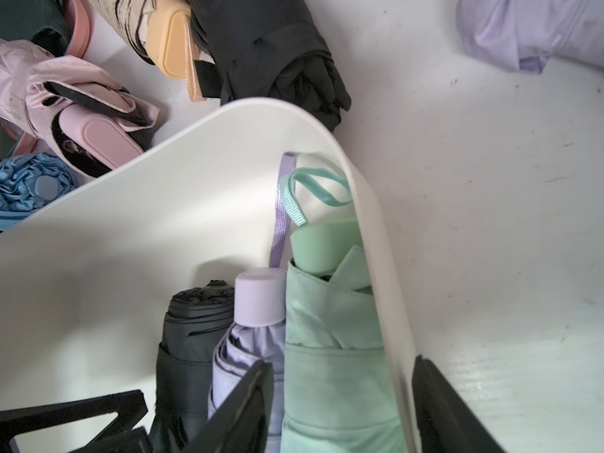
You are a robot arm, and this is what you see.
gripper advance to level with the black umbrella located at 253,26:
10.4 cm
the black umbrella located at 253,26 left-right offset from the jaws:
left 4.7 cm
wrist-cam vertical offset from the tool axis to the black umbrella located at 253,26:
up 11.1 cm
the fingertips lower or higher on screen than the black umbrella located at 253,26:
lower
